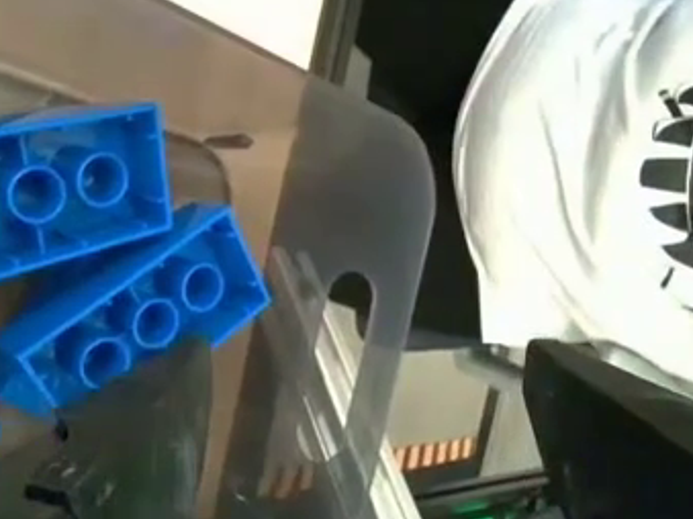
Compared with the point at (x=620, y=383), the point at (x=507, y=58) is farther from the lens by 581 millimeters.
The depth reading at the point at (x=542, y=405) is 100 millimeters.
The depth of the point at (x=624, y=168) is 578 millimeters.
